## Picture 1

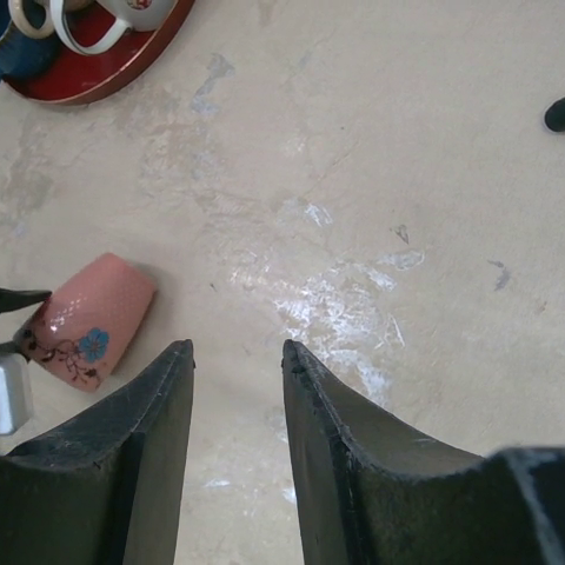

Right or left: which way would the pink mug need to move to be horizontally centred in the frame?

Right.

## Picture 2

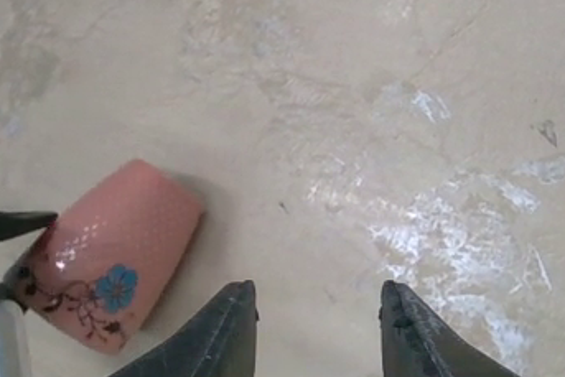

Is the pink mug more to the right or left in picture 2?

Left.

